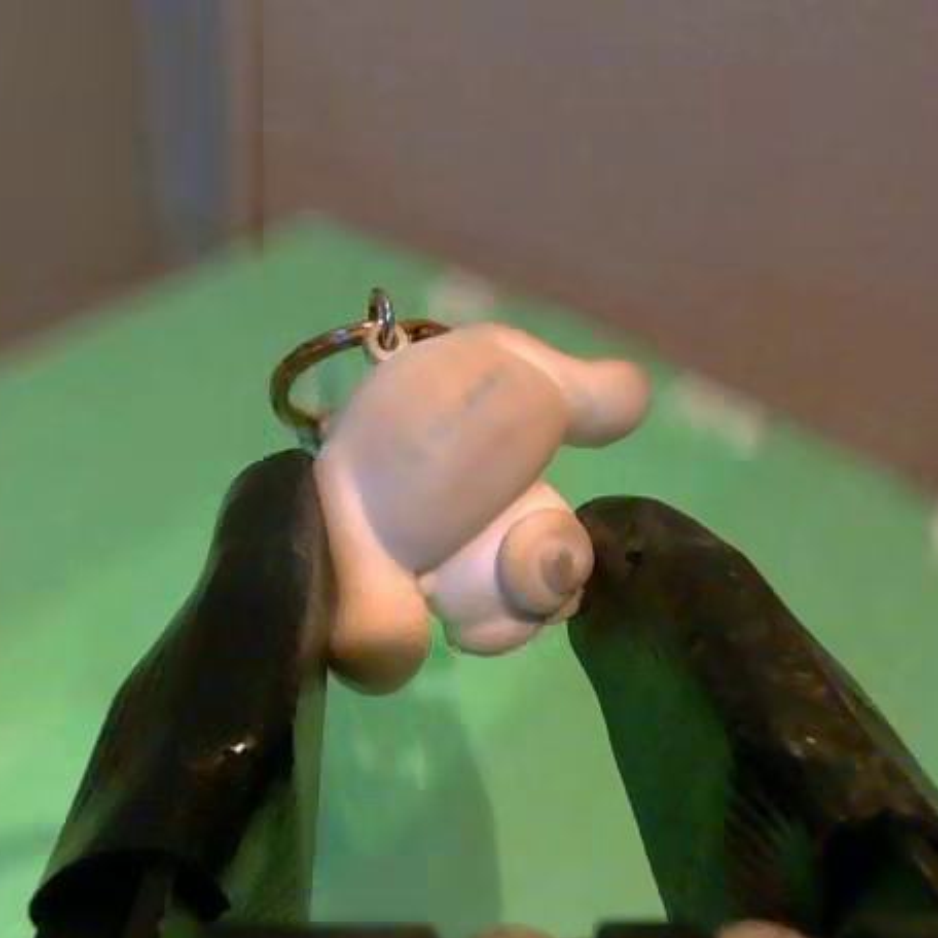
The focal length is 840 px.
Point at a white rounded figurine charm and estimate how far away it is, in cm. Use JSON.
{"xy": [447, 525], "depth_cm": 8.5}
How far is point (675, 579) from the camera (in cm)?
7.7
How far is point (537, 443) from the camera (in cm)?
8.7
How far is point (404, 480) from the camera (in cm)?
8.5
